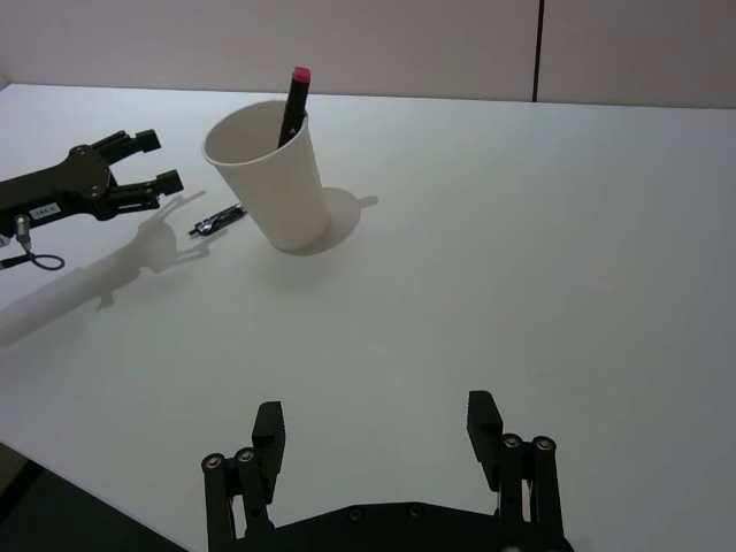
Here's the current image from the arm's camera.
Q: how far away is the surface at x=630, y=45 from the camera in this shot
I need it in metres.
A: 0.413 metres
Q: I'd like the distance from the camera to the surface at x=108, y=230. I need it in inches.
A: 20.3 inches
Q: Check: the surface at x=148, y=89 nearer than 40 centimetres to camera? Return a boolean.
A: False
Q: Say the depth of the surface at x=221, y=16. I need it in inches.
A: 22.4 inches
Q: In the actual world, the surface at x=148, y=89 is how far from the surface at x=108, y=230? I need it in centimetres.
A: 33.3 centimetres
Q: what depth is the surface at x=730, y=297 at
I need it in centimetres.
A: 31.7 centimetres
